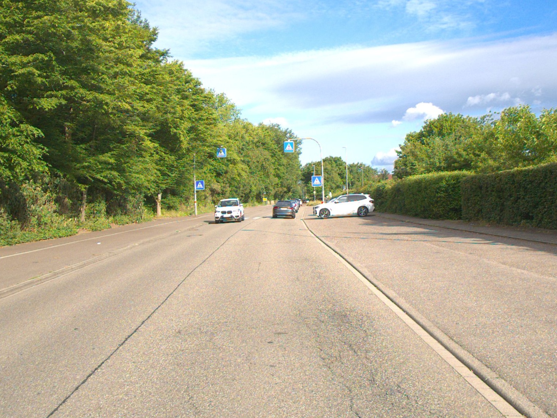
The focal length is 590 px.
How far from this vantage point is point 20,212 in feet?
79.2

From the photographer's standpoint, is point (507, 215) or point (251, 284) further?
point (507, 215)

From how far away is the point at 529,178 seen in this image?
66.8 ft

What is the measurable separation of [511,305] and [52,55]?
1837cm

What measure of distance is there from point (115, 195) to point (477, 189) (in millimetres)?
22150

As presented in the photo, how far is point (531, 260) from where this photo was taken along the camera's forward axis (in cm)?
1194

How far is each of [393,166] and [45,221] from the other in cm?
3896

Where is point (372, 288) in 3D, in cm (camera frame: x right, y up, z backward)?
(152, -123, -966)

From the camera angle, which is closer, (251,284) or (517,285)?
(517,285)

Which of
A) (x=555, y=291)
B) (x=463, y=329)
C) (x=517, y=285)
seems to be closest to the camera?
(x=463, y=329)

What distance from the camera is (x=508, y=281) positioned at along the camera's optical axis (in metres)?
9.62

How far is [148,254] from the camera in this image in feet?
56.1

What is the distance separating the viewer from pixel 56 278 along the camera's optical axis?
12.5 m

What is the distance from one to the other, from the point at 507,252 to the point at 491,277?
2973mm

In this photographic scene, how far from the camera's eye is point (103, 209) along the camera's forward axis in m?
33.3

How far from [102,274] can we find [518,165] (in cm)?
1544

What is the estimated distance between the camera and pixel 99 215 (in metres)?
33.3

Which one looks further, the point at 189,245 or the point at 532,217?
the point at 532,217

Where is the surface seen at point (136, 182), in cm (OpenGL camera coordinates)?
(-857, 150, -3554)

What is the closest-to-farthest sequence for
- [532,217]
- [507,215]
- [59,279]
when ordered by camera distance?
[59,279] → [532,217] → [507,215]

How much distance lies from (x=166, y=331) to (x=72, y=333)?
1.13 m

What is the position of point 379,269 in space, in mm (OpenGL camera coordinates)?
(2025, -1150, -11869)

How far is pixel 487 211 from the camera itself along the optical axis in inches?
985
